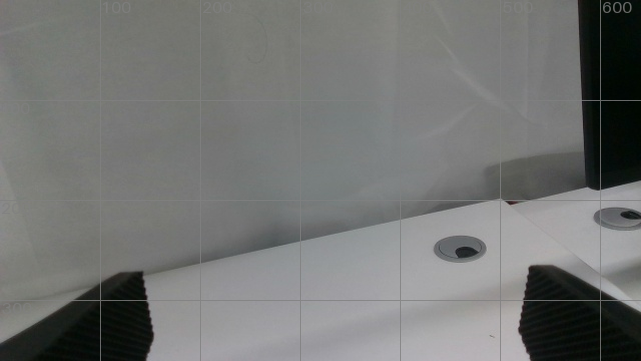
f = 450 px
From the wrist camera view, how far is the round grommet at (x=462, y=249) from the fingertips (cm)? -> 43.9
